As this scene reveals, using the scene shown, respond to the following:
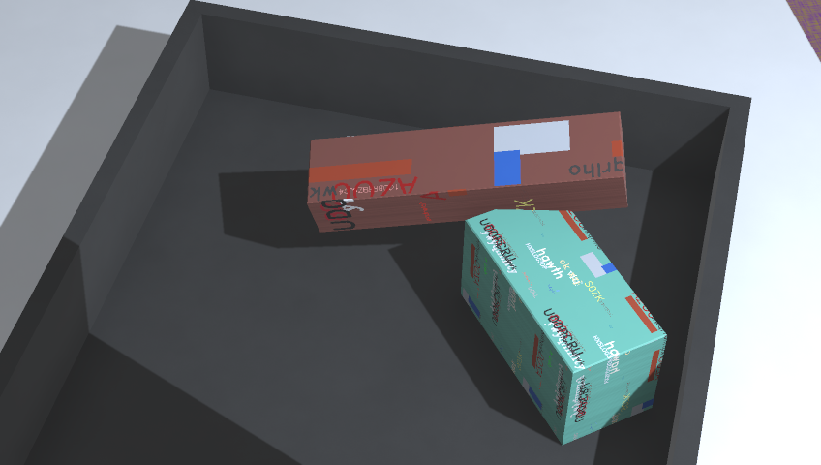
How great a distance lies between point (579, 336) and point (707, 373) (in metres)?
0.076

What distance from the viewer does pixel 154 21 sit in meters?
1.227

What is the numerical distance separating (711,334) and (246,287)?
0.308m

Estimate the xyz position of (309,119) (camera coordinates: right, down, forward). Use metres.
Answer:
(-0.074, -0.082, 1.149)

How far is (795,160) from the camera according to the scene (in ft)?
3.723

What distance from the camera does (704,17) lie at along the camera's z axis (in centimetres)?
124.0

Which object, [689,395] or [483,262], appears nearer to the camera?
[689,395]

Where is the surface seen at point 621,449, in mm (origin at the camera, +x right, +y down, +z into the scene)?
(128, 132, 958)

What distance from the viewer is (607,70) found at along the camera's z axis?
1197mm

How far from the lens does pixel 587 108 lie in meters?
1.092

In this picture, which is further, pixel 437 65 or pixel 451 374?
pixel 437 65

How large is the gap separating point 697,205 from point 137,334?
393 mm

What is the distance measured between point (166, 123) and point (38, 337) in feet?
0.702

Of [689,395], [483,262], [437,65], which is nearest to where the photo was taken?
[689,395]

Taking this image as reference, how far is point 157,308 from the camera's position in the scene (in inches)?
40.45

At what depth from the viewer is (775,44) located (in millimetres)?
1220

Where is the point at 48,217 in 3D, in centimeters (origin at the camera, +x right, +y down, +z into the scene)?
(-24.9, -1.0, 108.6)

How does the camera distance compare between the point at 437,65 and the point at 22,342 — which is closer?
the point at 22,342

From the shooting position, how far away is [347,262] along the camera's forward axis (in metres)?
1.057

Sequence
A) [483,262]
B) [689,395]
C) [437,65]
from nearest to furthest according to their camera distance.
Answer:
[689,395] < [483,262] < [437,65]

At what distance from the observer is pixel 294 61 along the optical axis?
1.128 meters

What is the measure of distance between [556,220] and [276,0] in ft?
1.218

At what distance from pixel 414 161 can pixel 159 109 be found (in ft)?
0.633
